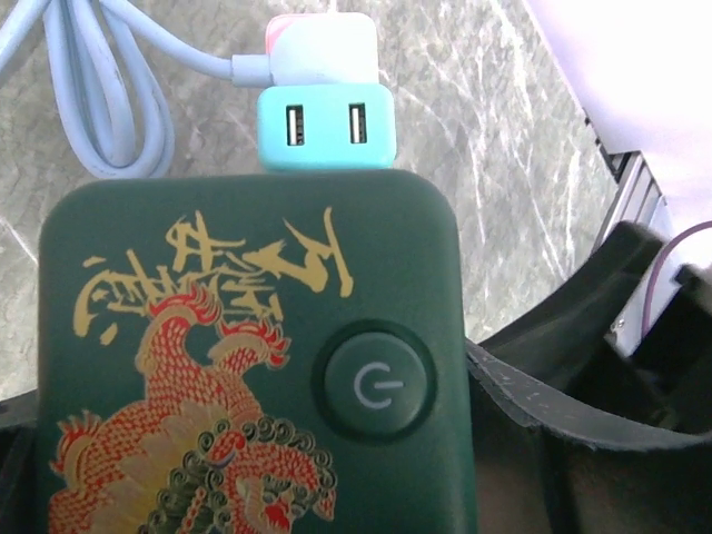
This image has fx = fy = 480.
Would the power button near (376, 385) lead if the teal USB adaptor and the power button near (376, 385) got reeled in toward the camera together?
Yes.
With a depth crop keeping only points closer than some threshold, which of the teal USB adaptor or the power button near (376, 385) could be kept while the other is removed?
The power button.
